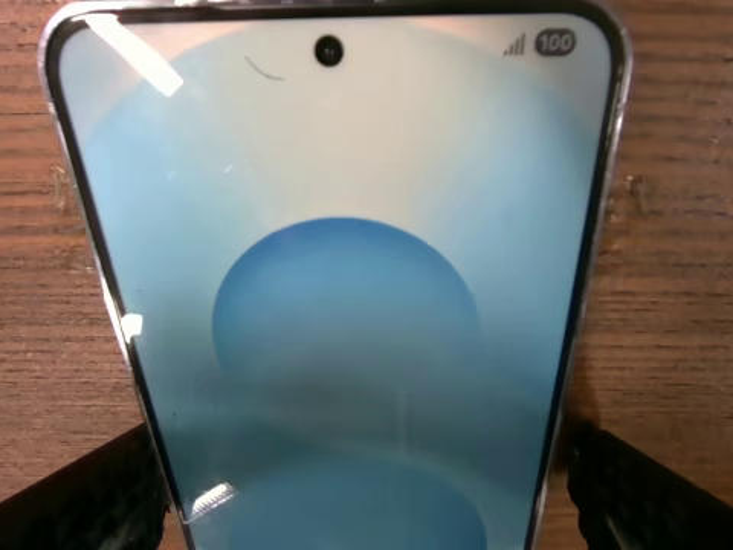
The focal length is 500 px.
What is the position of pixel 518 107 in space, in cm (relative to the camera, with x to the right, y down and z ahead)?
(1.9, -2.1, 6.0)

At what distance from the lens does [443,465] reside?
8.7 cm

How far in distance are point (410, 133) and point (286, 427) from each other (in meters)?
0.052

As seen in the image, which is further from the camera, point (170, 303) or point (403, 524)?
point (403, 524)

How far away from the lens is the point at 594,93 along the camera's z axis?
0.060m

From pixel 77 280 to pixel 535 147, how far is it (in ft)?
0.243

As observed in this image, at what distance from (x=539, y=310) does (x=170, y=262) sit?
54 mm

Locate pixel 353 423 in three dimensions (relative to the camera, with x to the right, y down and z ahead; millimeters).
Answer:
(-2, 25, 83)

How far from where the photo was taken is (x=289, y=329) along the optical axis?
0.075m

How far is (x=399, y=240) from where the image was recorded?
0.068m

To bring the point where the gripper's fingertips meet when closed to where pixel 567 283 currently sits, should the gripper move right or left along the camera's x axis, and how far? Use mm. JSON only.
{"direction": "right", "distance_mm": 28}

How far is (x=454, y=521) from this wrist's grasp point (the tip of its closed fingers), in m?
0.020

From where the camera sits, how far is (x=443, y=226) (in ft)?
0.220

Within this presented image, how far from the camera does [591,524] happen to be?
0.295 feet

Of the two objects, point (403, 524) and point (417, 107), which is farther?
point (403, 524)

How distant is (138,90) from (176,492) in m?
0.070

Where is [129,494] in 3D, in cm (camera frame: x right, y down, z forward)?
(-3.9, 3.6, 8.2)

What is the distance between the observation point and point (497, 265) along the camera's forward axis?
2.74 inches

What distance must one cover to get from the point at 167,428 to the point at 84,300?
1.01 inches

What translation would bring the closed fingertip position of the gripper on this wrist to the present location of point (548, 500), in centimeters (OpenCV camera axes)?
(3.7, 1.3, 0.7)

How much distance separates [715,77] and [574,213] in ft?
0.092

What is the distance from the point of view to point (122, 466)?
0.080 metres

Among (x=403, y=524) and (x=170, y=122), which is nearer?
(x=170, y=122)

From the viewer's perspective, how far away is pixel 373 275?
7.0 cm
